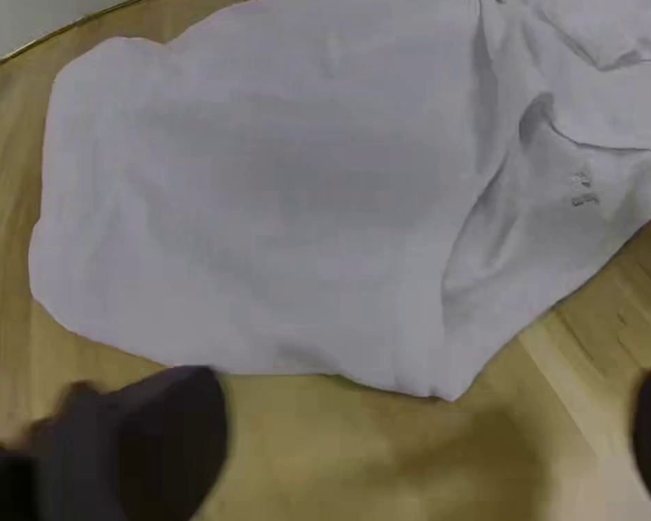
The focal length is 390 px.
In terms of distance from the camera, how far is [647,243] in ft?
0.509

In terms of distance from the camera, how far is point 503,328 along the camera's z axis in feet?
0.488

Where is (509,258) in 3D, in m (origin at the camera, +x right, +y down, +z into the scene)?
(0.082, 0.001, 0.163)

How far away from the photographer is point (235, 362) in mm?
162

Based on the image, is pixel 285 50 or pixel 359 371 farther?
pixel 285 50

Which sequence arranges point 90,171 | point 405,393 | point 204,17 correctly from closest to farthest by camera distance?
point 405,393 → point 90,171 → point 204,17

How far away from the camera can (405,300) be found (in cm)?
15.8

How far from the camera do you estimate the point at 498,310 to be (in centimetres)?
15.3

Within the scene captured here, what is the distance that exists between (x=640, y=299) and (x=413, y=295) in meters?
0.109

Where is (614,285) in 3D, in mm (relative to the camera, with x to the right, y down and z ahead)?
(131, 17, 148)

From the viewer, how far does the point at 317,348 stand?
0.156 m

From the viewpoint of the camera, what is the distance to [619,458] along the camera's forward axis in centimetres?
10.9

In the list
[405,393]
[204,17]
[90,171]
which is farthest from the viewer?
[204,17]

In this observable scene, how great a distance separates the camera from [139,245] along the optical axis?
19.0cm

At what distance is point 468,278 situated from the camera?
6.38 inches

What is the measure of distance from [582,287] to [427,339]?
0.251ft

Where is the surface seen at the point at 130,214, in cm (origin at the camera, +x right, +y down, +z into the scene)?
(-10.4, -2.0, 19.6)

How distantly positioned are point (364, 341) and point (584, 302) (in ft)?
0.321

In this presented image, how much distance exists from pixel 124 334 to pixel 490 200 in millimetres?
186

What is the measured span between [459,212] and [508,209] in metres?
0.026

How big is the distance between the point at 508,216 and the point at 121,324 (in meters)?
0.191

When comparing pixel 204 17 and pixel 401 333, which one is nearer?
pixel 401 333
